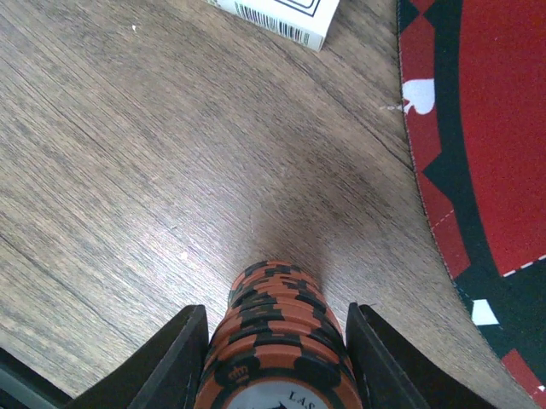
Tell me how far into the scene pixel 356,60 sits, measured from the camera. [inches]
5.1 in

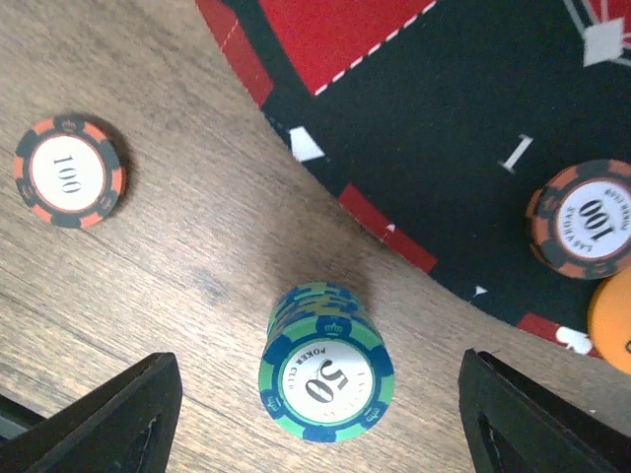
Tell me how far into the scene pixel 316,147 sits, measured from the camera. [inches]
5.4 in

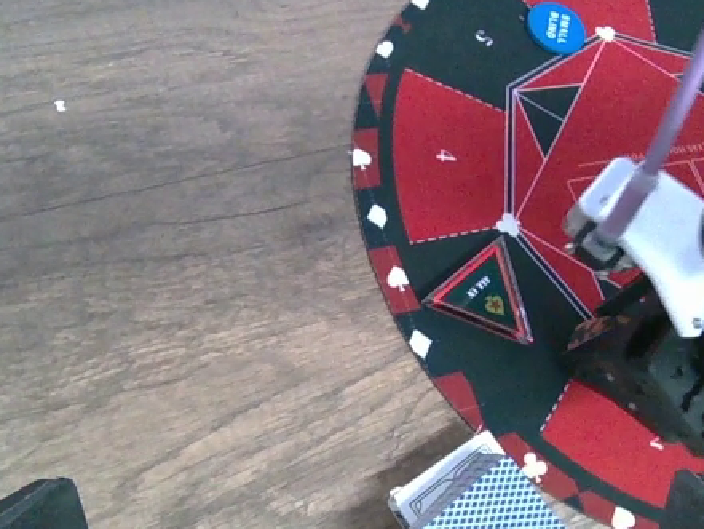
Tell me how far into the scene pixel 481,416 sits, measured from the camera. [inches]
13.9 in

